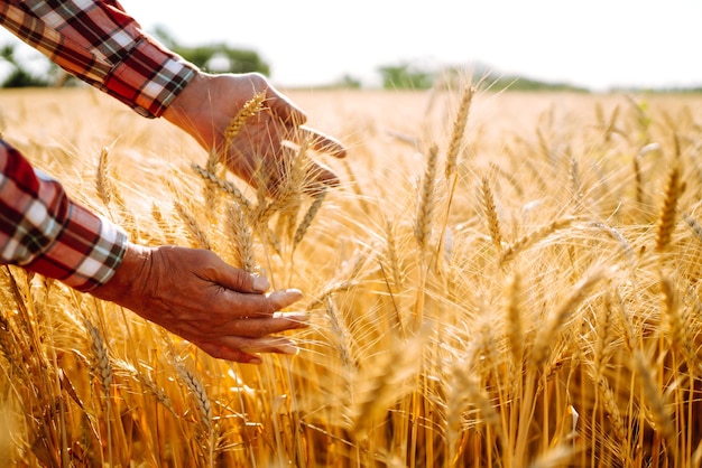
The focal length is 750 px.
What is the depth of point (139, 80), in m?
0.826
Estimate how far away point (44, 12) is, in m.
0.794
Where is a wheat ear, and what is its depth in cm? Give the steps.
Position in the image: (426, 200)
Edge pixels: (421, 249), (433, 146)
Span in the image = √((433 − 421)² + (249 − 146)²) = 104 px
Actual span ≈ 9.0 cm
Distance = focal length × actual span / span in the image = 750 × 9.0 / 104 = 64.9 cm
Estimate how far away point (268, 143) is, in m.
0.926
